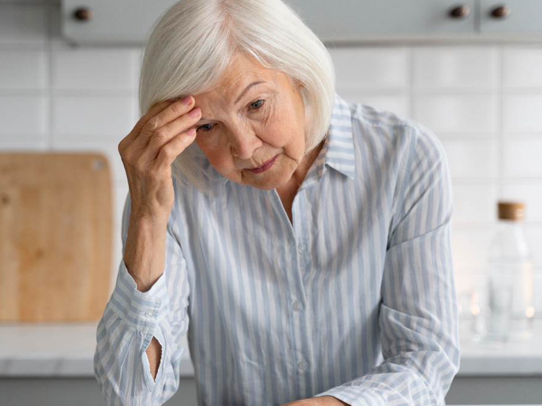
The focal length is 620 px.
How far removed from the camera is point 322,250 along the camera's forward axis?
1.01 m

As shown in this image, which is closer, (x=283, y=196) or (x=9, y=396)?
(x=283, y=196)

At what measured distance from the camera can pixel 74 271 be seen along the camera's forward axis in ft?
5.88

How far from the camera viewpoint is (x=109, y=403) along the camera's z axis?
0.88 metres

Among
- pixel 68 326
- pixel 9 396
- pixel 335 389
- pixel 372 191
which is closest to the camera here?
pixel 335 389

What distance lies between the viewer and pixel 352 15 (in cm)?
150

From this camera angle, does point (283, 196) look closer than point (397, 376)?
No

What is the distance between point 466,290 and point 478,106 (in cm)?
56

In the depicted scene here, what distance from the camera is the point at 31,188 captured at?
1797 millimetres

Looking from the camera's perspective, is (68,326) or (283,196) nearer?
(283,196)

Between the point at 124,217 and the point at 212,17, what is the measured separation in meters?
0.36

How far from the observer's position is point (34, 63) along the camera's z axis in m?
1.82

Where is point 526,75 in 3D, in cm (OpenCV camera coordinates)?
(76, -38, 188)

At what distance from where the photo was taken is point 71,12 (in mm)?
1494

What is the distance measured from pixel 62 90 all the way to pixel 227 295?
1111 mm

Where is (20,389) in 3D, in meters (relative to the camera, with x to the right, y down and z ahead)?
(-0.61, 0.45, 1.47)

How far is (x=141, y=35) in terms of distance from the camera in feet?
5.05

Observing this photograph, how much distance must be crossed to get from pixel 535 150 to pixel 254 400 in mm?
1282

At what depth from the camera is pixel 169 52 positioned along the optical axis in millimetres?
789

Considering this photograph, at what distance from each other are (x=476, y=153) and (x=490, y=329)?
56 cm

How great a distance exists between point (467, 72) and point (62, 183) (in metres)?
1.26

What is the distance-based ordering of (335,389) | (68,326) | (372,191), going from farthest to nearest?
1. (68,326)
2. (372,191)
3. (335,389)

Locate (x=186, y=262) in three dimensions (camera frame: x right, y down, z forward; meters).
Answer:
(-0.14, 0.10, 1.01)
